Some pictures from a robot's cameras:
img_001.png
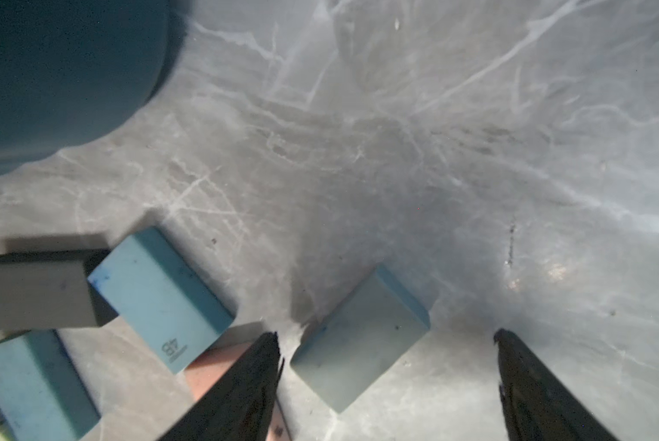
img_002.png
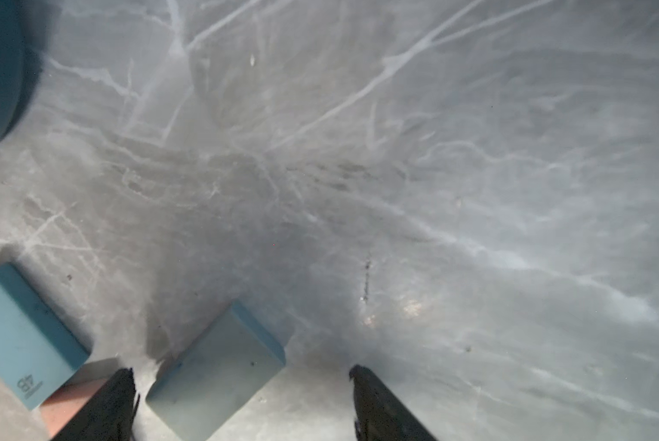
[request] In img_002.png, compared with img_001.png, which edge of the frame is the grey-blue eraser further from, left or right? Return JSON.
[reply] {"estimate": "right"}
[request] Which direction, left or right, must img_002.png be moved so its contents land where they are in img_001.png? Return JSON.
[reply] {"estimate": "right"}
